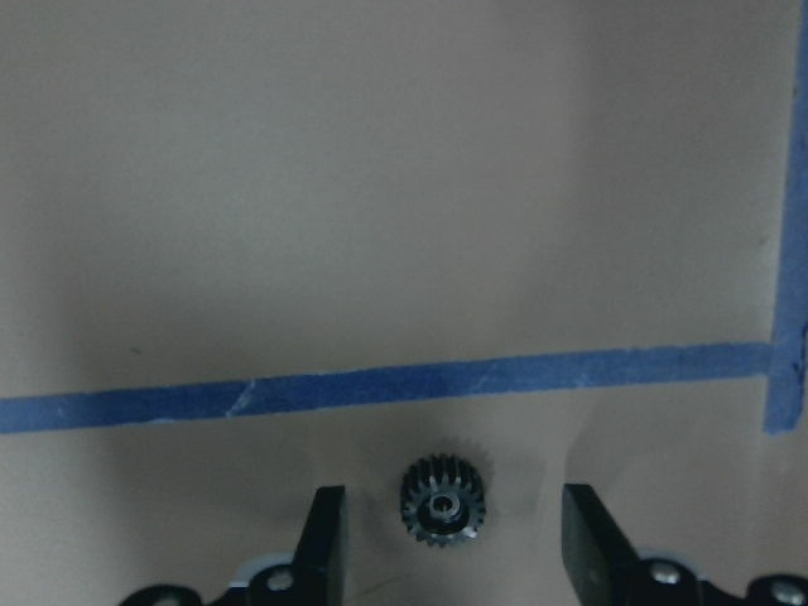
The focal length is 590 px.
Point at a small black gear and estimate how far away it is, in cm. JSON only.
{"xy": [442, 486], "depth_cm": 15.4}
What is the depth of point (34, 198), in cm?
13.7
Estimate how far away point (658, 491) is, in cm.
15.9
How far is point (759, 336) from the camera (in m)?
0.146
